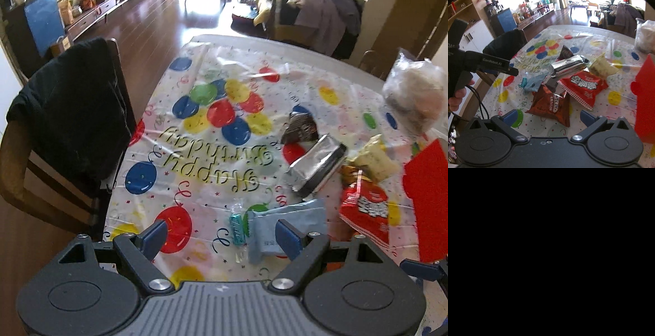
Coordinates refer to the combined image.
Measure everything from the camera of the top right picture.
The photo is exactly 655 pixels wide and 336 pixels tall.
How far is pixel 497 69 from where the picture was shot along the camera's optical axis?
0.511ft

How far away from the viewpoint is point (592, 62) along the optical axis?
0.296 metres

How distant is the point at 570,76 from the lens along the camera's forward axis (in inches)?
9.06

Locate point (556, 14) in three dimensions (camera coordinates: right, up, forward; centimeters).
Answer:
(26.1, 289.7, 301.2)

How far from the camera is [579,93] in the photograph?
20.6 cm

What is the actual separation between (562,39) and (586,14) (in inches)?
141.95

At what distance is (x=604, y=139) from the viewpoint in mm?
50

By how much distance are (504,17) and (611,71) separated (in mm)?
2323

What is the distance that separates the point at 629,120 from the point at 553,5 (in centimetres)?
461.7

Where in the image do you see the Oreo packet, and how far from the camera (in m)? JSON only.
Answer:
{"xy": [551, 103], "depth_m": 0.198}

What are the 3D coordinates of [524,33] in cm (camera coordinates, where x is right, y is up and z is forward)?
(-19.3, 41.7, 62.8)

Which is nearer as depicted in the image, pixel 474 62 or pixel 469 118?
pixel 474 62

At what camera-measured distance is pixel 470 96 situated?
4.578 ft

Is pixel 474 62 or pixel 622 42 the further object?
pixel 622 42

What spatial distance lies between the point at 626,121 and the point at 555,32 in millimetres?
511

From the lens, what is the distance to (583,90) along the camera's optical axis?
205 millimetres

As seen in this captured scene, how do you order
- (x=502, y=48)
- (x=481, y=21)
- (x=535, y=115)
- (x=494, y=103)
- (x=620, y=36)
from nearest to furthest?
(x=535, y=115) < (x=494, y=103) < (x=620, y=36) < (x=502, y=48) < (x=481, y=21)

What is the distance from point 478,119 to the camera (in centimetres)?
6.7
